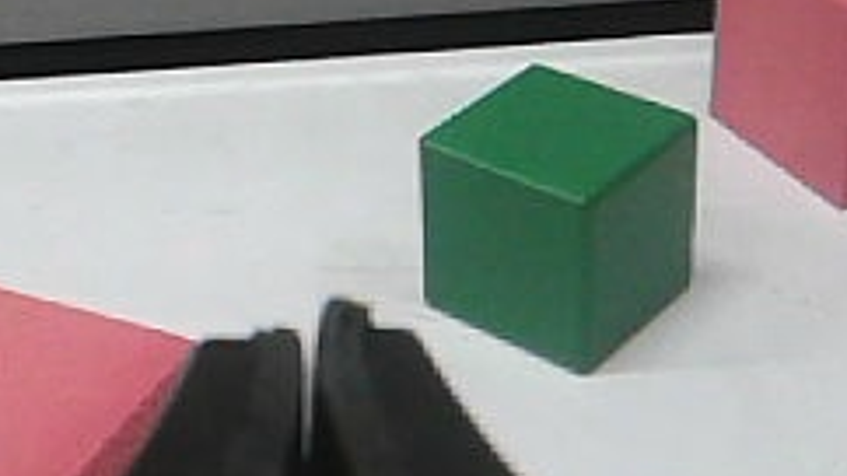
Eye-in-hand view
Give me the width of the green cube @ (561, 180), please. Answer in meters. It's about 0.063 meters across.
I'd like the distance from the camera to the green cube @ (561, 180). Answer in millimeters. Maybe 382 millimeters.
